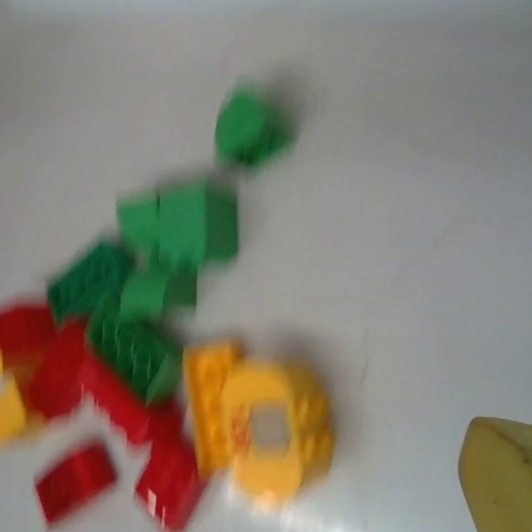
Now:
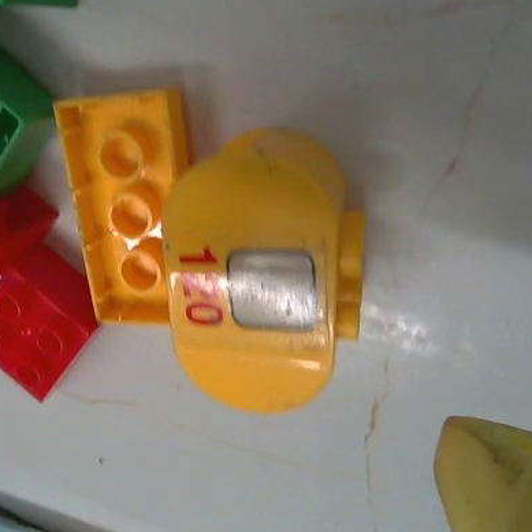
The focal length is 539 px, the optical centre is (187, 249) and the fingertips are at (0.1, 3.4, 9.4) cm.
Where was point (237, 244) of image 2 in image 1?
[253, 397]
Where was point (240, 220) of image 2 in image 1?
[253, 387]
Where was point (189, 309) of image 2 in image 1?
[236, 436]
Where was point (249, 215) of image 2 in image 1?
[257, 384]
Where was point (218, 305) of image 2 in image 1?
[248, 431]
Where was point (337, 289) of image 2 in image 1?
[299, 418]
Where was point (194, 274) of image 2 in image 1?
[237, 416]
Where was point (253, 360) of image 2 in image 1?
[267, 463]
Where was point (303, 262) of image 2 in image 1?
[281, 405]
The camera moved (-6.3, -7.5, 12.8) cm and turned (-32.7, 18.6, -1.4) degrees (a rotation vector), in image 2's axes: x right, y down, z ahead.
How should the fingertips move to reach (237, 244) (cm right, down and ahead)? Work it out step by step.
Match in image 1: (253, 397)
Lens distortion: small
Without the rotation = (253, 397) rotated by (32.7, -18.6, 1.4) degrees = (71, 77)
Shift in y = 77 - 244 = -167 px
Pixels from centre = 77 - 249 = -172 px
Depth = (focal length * move down - pixels from centre * move ahead) / shift = (539 * (-7.5) - (-172) * 12.8) / (-167) = (-4042.5 - (-2201.6)) / (-167) = -1840.9 / (-167) = 11.0 cm
Right of the camera = (x - centre x) * depth / focal length = (237 - 187) * 11.0 / 539 = 1.0 cm
Down from the camera = (y - centre y) * depth / focal length = (244 - 249) * 11.0 / 539 = -0.1 cm
From the fingertips = (right, down, depth) - fingertips = (1.0, -0.1, 11.0) - (0.1, 3.4, 9.4) = (0.9, -3.5, 1.6) cm
Between the fingers? no
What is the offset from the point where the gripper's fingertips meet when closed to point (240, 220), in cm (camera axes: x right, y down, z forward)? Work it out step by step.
Match in image 1: (253, 387)
Lens distortion: small
Without the rotation = (253, 387) rotated by (32.7, -18.6, 1.4) degrees = (71, 66)
Shift in x = 71 - 240 = -169 px
Pixels from centre = 71 - 187 = -116 px
Depth = (focal length * move right - pixels from centre * move ahead) / shift = (539 * (-6.3) - (-116) * 12.8) / (-169) = (-3395.7 - (-1484.8)) / (-169) = -1910.9 / (-169) = 11.3 cm
Right of the camera = (x - centre x) * depth / focal length = (240 - 187) * 11.3 / 539 = 1.1 cm
Down from the camera = (y - centre y) * depth / focal length = (220 - 249) * 11.3 / 539 = -0.6 cm
From the fingertips = (right, down, depth) - fingertips = (1.1, -0.6, 11.3) - (0.1, 3.4, 9.4) = (1.0, -4.0, 1.9) cm
Between the fingers? no
